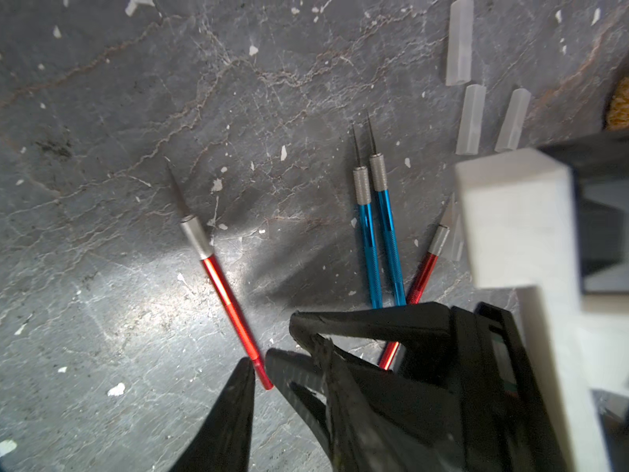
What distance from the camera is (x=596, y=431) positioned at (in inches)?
3.19

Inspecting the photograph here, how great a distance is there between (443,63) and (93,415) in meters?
0.27

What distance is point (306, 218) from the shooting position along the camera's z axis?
5.96 inches

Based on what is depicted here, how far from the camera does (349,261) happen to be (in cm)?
17.4

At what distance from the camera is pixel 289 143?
0.439 feet

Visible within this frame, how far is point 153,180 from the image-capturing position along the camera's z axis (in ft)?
0.36

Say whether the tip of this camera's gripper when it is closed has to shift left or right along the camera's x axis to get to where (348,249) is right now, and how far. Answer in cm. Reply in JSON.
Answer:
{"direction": "right", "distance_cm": 3.0}

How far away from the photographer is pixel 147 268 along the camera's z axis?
120 mm

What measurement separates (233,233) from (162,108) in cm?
6.2

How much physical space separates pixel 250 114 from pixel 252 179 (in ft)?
0.10

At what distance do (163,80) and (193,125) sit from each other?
2.0cm

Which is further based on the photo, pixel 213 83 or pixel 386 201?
pixel 386 201

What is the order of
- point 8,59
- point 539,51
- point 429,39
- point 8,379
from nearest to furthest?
point 8,59 → point 8,379 → point 429,39 → point 539,51

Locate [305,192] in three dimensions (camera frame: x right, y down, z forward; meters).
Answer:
(-0.006, -0.023, 0.146)

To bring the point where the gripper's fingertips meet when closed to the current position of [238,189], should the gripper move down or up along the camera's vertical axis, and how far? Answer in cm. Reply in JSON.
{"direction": "up", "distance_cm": 6.9}

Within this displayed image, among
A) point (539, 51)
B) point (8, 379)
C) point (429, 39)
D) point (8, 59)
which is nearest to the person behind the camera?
point (8, 59)

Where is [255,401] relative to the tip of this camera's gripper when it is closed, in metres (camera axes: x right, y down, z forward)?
(-0.030, 0.054, 0.077)

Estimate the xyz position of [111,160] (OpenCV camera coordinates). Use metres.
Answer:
(-0.085, -0.030, 0.102)

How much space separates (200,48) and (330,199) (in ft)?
0.30

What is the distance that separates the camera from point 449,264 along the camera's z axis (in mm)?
222

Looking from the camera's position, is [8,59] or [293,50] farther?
[293,50]

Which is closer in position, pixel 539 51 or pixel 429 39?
pixel 429 39

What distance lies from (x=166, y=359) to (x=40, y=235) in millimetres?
80

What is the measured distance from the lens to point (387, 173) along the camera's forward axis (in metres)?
0.17

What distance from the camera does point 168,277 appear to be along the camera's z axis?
0.12 metres

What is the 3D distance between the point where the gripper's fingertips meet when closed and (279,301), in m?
0.06

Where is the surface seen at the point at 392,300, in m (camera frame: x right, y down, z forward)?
(0.057, 0.044, 0.203)
